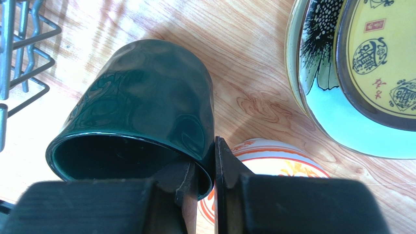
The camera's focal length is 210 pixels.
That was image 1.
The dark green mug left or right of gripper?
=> left
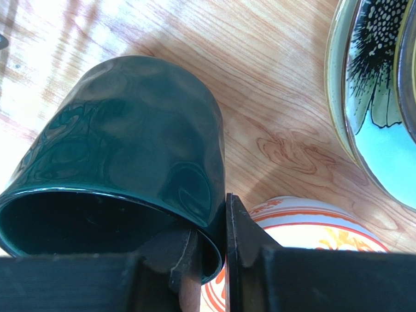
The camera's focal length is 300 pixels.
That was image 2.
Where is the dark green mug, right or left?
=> left
